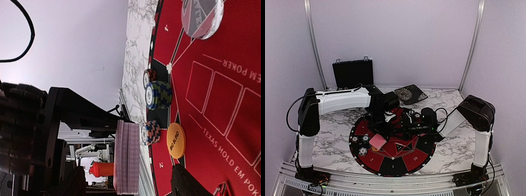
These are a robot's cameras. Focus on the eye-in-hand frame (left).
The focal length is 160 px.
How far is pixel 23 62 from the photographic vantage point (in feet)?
1.925

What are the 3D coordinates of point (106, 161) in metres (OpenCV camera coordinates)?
(-0.223, 0.591, 1.366)

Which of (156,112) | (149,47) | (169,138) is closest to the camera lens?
(169,138)

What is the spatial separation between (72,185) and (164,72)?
0.667ft

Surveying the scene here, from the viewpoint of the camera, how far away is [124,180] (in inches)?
4.40

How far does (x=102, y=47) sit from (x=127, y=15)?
6.59 inches

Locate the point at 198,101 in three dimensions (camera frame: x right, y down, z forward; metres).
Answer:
(0.070, 0.003, 0.151)

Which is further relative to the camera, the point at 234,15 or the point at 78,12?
the point at 78,12

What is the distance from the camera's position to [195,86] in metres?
0.156

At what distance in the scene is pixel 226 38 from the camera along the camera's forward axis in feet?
0.344

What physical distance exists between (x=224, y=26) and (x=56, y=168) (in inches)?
8.08

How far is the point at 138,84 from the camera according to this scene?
1.318 feet

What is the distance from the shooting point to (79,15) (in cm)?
53.6

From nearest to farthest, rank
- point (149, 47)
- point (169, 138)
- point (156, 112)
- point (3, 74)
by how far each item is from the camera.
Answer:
point (169, 138), point (156, 112), point (149, 47), point (3, 74)

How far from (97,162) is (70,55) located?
0.593m

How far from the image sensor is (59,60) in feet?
2.029

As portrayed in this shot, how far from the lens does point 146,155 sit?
33.3 cm

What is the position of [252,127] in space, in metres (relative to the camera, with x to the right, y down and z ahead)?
(0.085, 0.021, 0.084)

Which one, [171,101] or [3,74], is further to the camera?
[3,74]

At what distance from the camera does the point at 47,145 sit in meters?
0.106

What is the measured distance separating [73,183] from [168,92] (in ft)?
0.557

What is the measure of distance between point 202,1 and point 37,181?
0.216 meters
